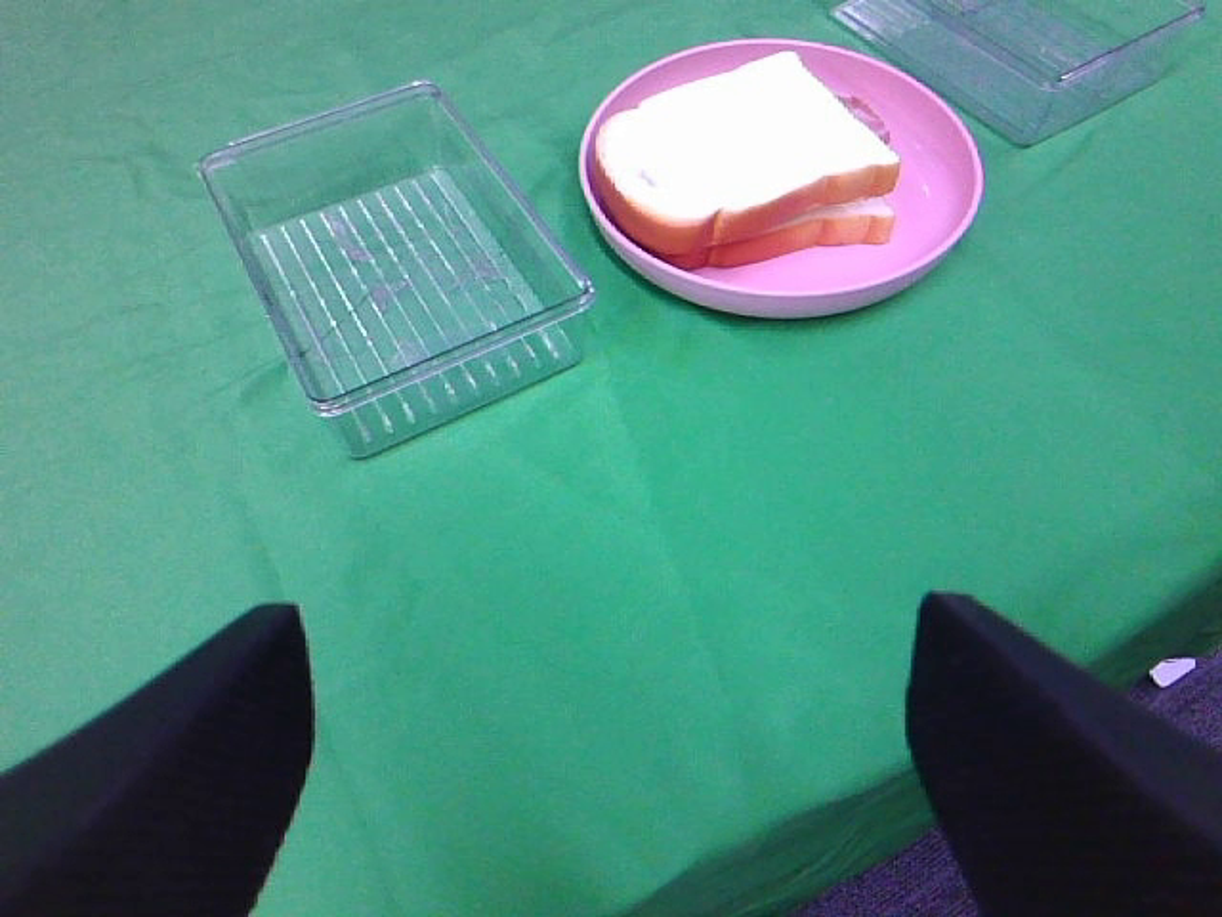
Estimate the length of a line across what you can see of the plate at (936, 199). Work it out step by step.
True size ≈ 20.7 cm
Edge pixels: (581, 177), (982, 177)
Size in the image = 982 − 581 = 401 px
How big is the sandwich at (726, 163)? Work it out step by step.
True size ≈ 14.4 cm
Edge pixels: (595, 184), (883, 139)
Size in the image = √((883 − 595)² + (184 − 139)²) = 291 px
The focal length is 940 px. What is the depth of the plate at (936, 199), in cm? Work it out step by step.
Distance = focal length × true size / size in the image = 940 × 20.7 / 401 = 48.5 cm
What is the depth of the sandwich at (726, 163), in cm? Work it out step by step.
Distance = focal length × true size / size in the image = 940 × 14.4 / 291 = 46.5 cm
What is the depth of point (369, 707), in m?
0.360
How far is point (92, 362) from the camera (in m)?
0.466
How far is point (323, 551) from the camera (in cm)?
40.0
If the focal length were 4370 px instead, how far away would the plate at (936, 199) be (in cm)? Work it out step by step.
Distance = focal length × true size / size in the image = 4370 × 20.7 / 401 = 225.6 cm
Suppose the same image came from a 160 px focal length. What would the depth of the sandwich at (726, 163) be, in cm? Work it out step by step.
Distance = focal length × true size / size in the image = 160 × 14.4 / 291 = 7.9 cm
